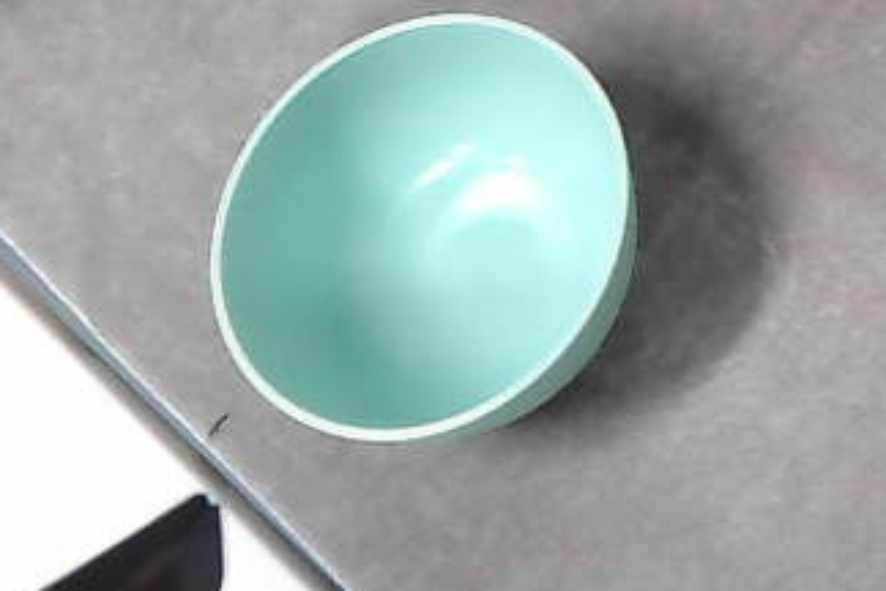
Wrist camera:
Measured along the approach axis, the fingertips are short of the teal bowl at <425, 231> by 9.9 in.
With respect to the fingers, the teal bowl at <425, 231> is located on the left.
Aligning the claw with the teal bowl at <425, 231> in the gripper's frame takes 1.7 in left and 2.5 in down.
